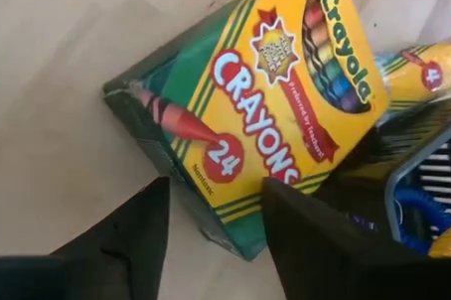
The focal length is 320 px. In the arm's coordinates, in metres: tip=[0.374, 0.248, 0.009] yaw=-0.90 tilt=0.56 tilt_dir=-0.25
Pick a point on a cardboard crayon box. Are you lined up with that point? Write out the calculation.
Cardboard crayon box: at (253, 100)
Spot straight below the gripper: (221, 189)
Gap right in the picture ≈ 0.009 m
Gap up in the picture ≈ 0.030 m
Picture right, in the arm's axes = (cos(yaw), sin(yaw)) = (cos(-0.90), sin(-0.90)) = (0.622, -0.783)
Picture up, in the arm's axes = (-sin(yaw), cos(yaw)) = (0.783, 0.622)
Move = gap right × picture right + gap up × picture up = 0.009 × (0.622, -0.783) + 0.030 × (0.783, 0.622) = (0.029, 0.012) m
Goal = tip + move = (0.374, 0.248) + (0.029, 0.012) = (0.403, 0.260) m
Length of the move = √(0.029² + 0.012²) = 0.031 m
Lined up (within 0.02 m)? 0.031 ≥ 0.02, so no
